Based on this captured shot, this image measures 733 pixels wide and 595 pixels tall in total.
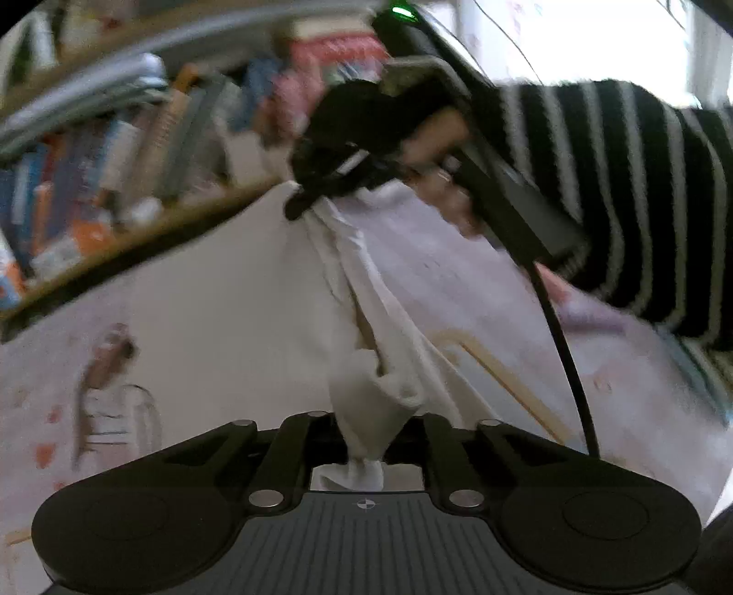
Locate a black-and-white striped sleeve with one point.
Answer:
[633, 193]

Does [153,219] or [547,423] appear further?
[153,219]

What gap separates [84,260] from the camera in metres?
0.365

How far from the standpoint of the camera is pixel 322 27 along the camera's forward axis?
40.0 cm

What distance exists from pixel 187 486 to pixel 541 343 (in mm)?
264

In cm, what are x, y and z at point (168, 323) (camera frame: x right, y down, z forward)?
(-19.1, 0.9, 28.9)

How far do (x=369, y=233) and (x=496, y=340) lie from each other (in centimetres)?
19.4

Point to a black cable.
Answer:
[564,348]

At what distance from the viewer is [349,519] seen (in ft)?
0.176

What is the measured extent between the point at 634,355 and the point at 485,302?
15.0 centimetres

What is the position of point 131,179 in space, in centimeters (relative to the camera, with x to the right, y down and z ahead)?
(-36.5, -20.9, 40.4)

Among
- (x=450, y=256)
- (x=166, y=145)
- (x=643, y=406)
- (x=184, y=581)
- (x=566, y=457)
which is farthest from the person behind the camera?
(x=166, y=145)

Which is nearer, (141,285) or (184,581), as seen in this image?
(184,581)

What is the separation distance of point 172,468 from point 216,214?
47.5cm

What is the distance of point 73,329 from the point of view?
0.980 feet

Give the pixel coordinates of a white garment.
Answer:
(366,320)

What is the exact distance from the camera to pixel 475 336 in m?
0.262

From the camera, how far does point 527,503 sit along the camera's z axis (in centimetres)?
5.3

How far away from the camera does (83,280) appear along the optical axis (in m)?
0.372

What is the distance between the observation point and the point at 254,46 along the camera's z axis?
449mm
